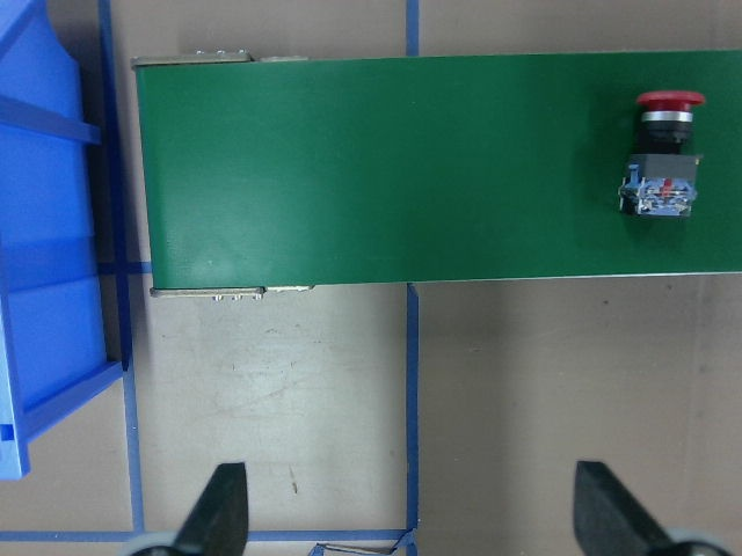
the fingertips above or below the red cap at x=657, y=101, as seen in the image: below
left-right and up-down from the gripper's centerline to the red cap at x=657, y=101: right: 6.7 in, up: 5.9 in
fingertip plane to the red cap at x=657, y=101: 8.1 in
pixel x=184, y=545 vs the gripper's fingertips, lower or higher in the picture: lower
